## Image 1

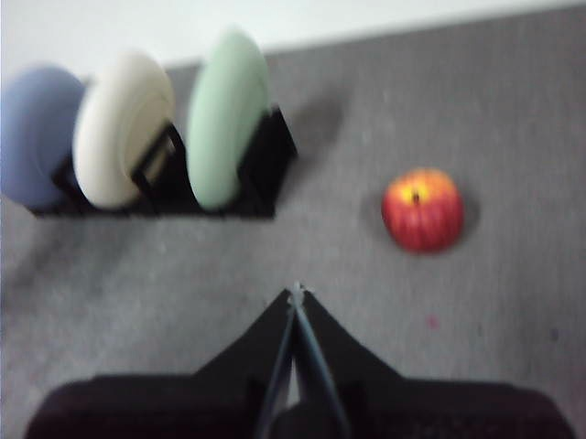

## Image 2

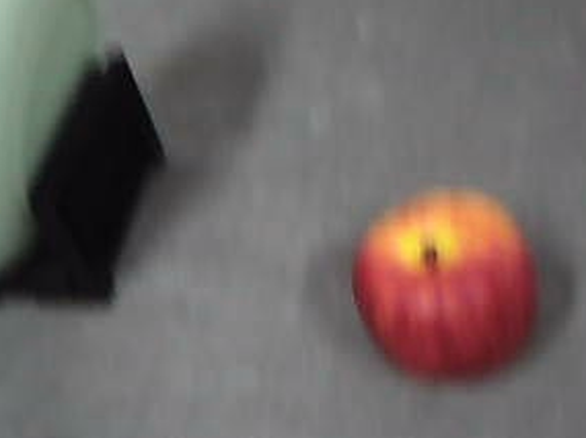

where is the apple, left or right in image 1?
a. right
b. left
a.
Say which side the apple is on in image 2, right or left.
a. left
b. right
b.
